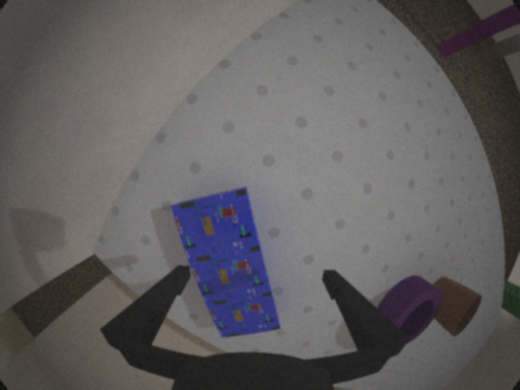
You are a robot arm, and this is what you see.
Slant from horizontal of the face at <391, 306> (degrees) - 90°
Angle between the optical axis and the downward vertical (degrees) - 7°
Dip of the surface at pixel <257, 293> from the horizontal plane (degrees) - 0°
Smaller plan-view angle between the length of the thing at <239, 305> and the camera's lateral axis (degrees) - 77°
